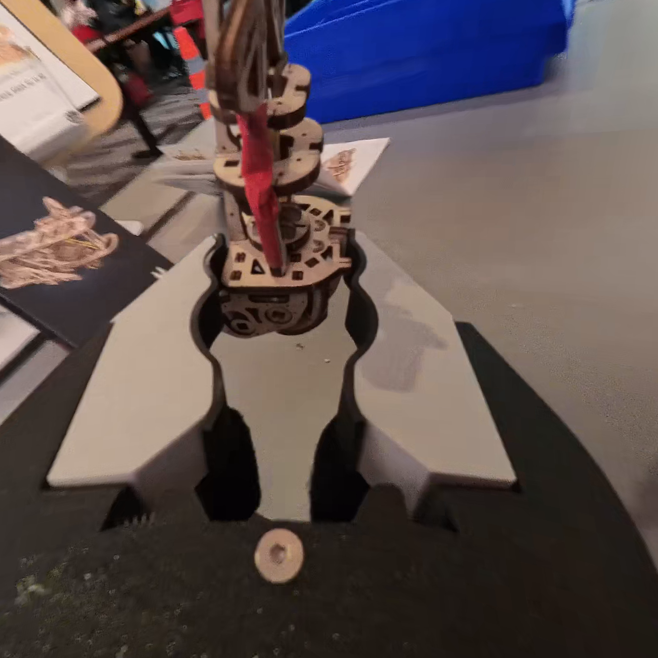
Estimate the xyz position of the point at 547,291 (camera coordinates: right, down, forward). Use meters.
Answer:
(0.108, -0.022, 0.215)

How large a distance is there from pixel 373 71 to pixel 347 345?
1.030ft

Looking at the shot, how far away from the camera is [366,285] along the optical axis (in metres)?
0.108

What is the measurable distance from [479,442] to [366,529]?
2.7cm

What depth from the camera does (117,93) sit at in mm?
342

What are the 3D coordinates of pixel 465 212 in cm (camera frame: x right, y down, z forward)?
(9.0, -8.2, 27.2)

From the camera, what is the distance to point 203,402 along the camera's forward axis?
7.4cm

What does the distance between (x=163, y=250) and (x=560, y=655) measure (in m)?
0.390

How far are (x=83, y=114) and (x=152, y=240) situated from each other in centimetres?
13.2

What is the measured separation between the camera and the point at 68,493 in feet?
0.196

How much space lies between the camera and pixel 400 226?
0.284 m

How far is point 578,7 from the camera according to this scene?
44.4 cm

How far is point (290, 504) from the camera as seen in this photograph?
184 millimetres

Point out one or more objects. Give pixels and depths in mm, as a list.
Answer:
- red strip (263, 185): 91 mm
- blue bin (427, 26): 333 mm
- half-built wooden model (274, 216): 99 mm

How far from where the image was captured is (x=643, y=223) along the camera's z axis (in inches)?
8.86
